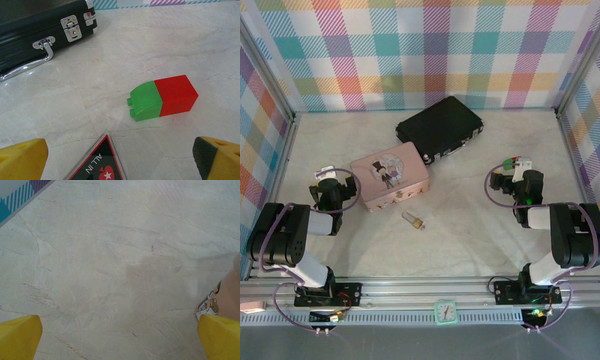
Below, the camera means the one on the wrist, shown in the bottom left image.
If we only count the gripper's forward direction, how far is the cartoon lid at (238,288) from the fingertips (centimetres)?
about 0.9 cm
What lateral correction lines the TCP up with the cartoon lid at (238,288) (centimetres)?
right by 7.2 cm
